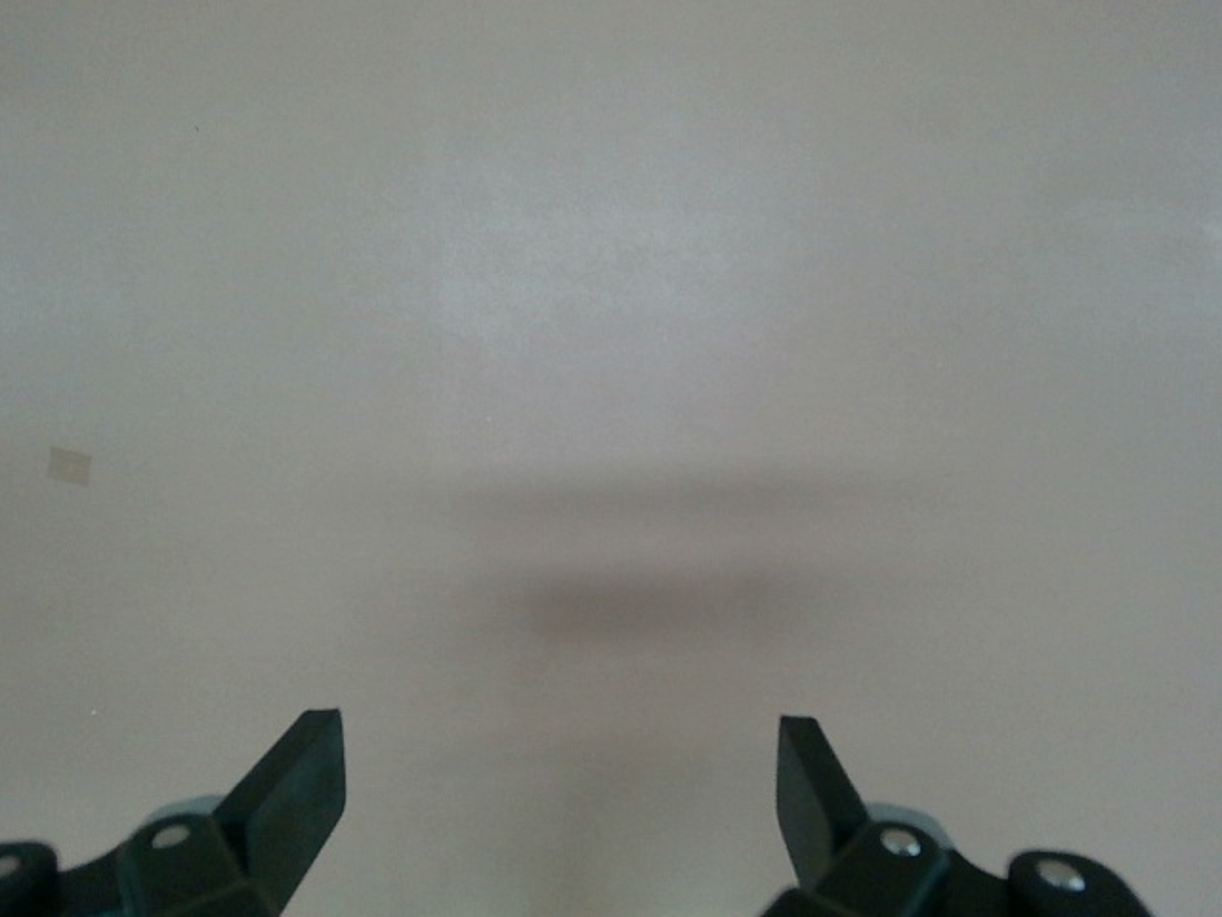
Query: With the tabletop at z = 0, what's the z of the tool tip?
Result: 0.382 m
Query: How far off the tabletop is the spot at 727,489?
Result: 0.000 m
